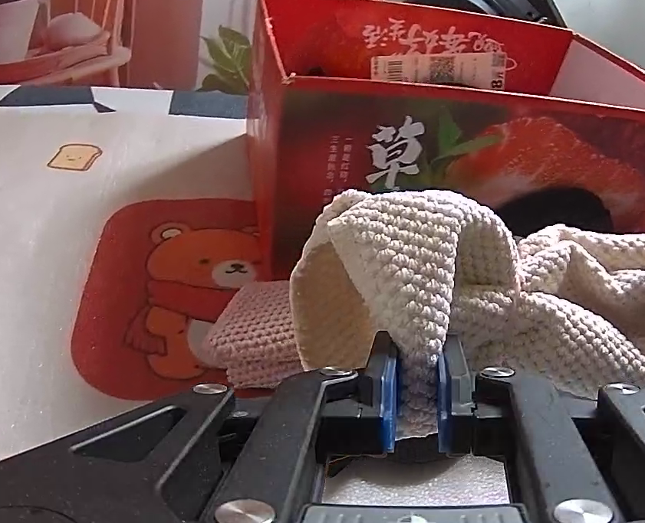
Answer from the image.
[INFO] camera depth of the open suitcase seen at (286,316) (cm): not in view
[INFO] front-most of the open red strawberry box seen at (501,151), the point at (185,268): open red strawberry box seen at (501,151)
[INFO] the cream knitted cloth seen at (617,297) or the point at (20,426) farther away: point at (20,426)
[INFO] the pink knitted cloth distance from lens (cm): 24.3
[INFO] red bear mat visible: 1
